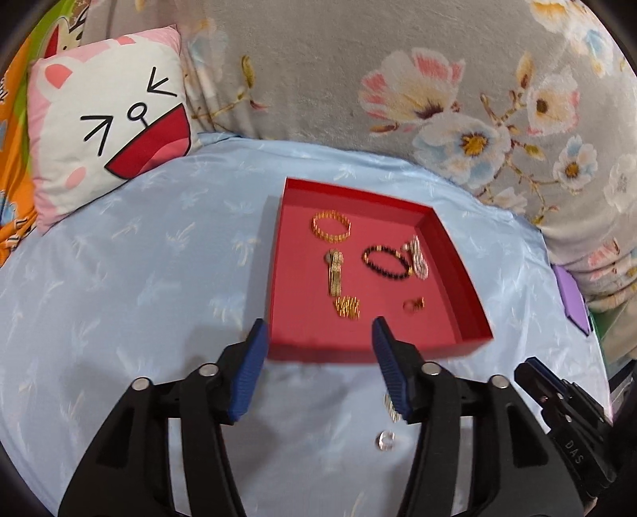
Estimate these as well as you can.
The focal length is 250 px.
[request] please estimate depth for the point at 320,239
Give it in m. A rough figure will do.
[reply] I'd say 0.33 m.
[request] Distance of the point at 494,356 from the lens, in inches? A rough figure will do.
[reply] About 10 in.
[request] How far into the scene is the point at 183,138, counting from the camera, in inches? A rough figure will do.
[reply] I'd estimate 15 in.
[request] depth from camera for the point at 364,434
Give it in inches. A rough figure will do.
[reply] Roughly 7 in.
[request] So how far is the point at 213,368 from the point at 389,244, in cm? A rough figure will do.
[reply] They're about 32 cm apart.
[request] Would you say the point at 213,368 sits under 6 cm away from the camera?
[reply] No
